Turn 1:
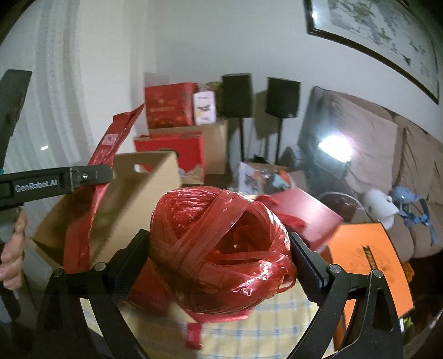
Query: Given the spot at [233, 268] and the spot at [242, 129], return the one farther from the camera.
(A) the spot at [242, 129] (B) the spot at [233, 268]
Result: (A)
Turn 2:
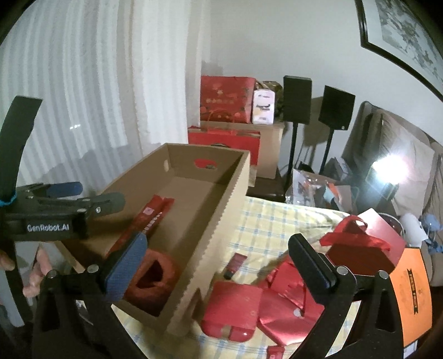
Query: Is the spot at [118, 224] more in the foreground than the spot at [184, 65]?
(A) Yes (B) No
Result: (A)
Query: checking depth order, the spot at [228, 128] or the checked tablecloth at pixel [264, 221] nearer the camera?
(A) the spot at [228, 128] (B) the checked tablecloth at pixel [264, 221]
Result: (B)
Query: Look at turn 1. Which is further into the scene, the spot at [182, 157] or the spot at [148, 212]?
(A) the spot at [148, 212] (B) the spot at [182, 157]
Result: (B)
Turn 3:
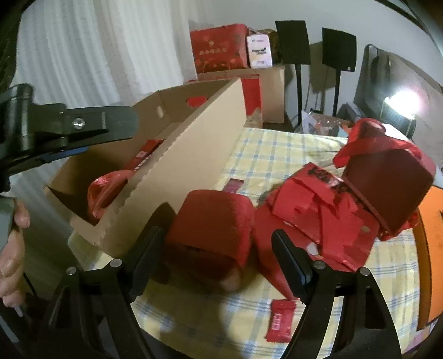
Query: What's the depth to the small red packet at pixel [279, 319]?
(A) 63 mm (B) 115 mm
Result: (B)
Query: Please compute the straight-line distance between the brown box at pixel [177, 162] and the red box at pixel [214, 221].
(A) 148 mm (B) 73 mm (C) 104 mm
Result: (B)
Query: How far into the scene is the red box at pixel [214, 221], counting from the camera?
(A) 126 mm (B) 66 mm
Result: (A)
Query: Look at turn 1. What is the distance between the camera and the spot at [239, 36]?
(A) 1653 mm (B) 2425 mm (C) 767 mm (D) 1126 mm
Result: (C)
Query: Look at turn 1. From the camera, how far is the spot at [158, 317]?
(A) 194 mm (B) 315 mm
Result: (A)
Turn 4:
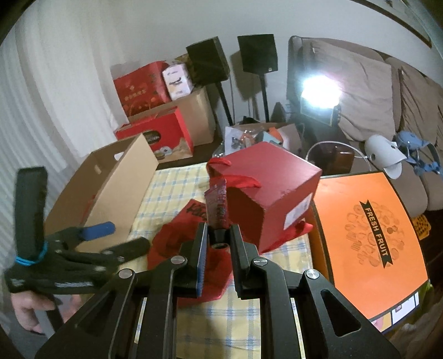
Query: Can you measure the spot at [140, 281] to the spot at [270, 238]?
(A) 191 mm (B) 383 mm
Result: (A)
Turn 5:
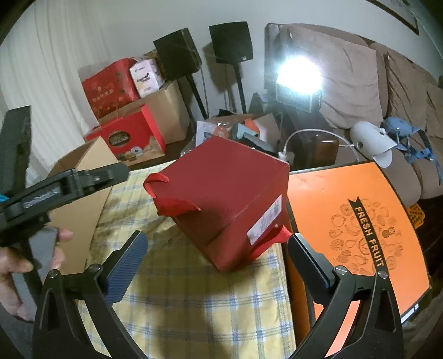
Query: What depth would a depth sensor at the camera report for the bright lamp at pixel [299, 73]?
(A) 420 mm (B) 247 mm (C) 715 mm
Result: (A)
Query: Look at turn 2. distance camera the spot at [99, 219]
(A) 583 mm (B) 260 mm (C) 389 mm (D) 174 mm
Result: (B)
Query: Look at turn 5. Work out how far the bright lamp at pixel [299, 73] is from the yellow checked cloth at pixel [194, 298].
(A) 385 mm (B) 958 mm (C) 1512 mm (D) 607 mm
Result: (D)
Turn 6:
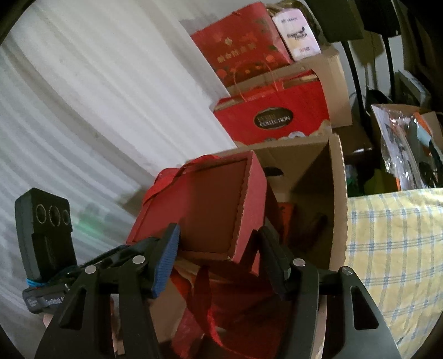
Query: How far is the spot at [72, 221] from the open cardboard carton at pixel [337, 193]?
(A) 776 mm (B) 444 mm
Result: (B)
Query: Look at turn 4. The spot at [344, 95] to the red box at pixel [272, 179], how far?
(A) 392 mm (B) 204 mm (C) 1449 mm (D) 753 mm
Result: (D)
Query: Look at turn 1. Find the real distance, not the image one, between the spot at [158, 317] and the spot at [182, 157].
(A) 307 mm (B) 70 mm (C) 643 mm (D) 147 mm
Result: (C)
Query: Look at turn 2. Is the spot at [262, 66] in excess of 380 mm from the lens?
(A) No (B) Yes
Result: (B)
